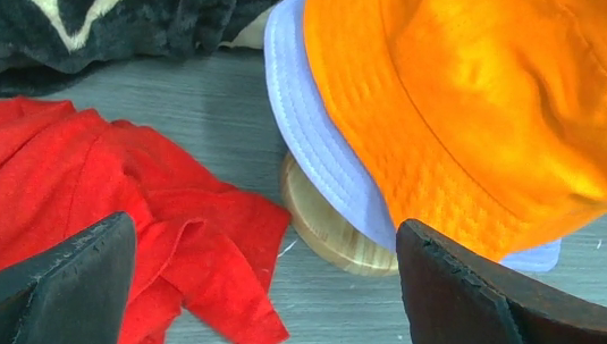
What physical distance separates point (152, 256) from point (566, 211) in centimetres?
22.8

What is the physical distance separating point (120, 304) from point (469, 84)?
177 millimetres

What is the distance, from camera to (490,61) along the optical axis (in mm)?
223

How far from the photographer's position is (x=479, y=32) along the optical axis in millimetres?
222

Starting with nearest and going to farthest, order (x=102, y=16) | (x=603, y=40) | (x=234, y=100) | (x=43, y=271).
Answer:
(x=43, y=271) → (x=603, y=40) → (x=102, y=16) → (x=234, y=100)

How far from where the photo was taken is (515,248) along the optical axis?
0.856 ft

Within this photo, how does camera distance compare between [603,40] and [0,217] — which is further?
[0,217]

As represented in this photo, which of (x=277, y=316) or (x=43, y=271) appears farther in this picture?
(x=277, y=316)

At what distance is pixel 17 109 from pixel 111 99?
0.251 ft

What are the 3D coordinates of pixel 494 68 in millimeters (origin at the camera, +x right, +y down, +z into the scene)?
(84, -46, 224)

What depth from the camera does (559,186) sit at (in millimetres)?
225

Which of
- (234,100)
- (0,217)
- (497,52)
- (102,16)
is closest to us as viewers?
(497,52)

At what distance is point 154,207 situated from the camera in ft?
1.096

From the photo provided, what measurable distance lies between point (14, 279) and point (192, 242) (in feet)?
0.751

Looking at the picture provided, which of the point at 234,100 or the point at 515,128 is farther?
the point at 234,100

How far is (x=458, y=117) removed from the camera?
23.7cm

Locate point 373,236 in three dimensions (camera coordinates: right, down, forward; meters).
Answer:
(0.041, 0.038, 0.292)

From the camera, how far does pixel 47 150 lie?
0.965 feet

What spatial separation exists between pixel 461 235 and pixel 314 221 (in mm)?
150

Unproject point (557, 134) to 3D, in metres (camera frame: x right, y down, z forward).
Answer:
(0.111, -0.016, 0.222)

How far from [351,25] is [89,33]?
18.5cm

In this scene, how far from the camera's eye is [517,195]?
236 mm

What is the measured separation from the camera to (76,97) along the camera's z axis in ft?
1.286
